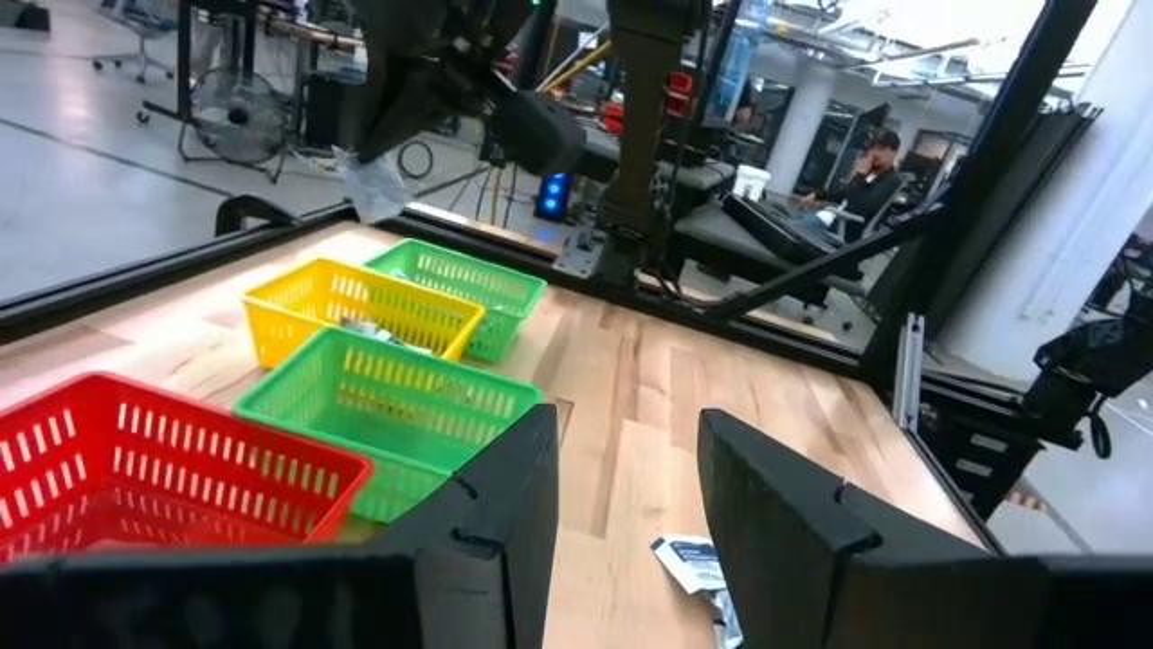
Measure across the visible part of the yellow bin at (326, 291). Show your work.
Physical span ≈ 18.0 cm
Opposite edges: (248, 314), (480, 305)
Span in pixels = √((480 - 248)² + (314 - 305)²) = 232 px
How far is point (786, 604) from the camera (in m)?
0.072
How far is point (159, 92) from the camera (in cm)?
385.7
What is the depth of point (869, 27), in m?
3.518
